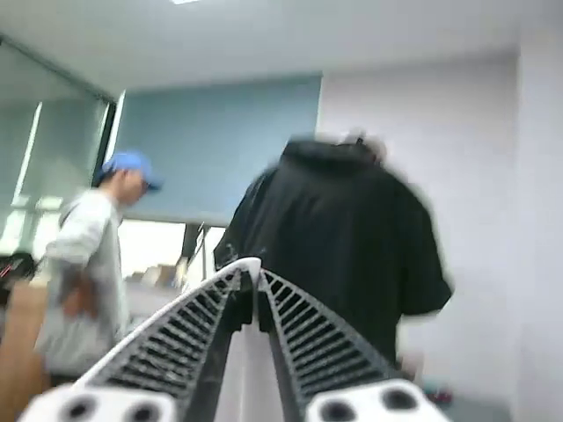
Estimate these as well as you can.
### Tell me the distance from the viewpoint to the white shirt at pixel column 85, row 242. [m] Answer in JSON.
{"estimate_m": 1.088}

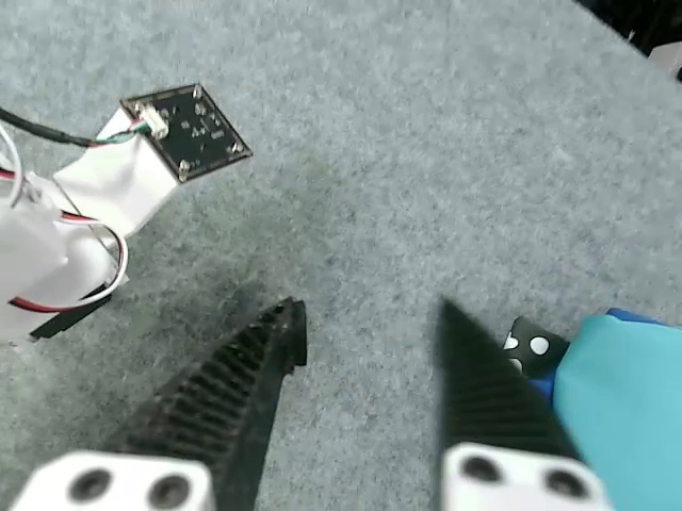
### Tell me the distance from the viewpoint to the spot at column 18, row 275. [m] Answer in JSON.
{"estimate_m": 0.147}

